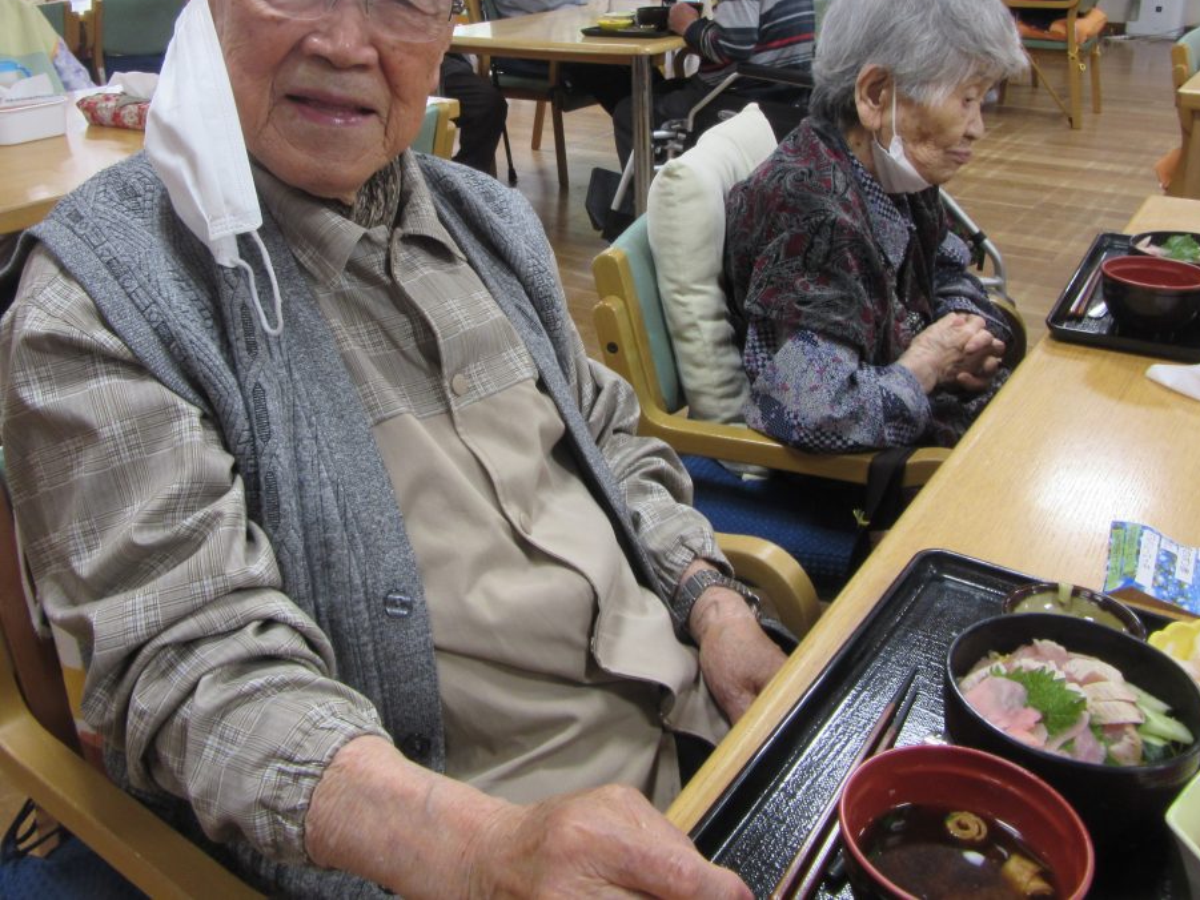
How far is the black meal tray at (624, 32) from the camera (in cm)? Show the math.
Edges: (582, 29), (668, 33)
Actual span ≈ 31.9 cm
Span in the image = √((668 - 582)² + (33 - 29)²) = 86 px
Focal length ≈ 1070 px
Distance from the camera = focal length × actual span / span in the image = 1070 × 31.9 / 86 = 396.9 cm
